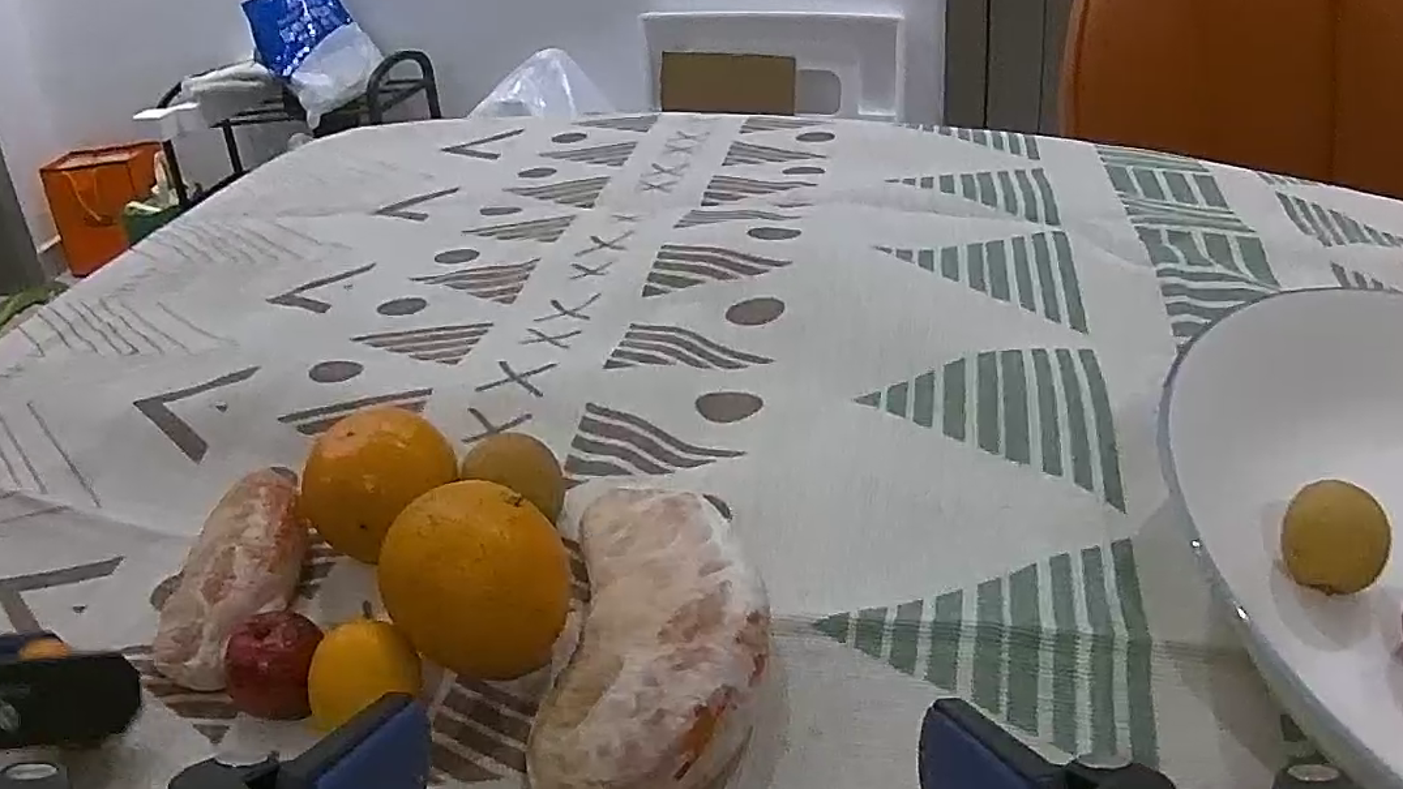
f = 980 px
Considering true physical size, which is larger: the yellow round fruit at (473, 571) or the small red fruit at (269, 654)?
the yellow round fruit
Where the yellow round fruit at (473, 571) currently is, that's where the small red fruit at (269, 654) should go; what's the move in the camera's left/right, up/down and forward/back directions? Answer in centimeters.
right: 4.6 cm / up: 1.9 cm / back: 0.2 cm
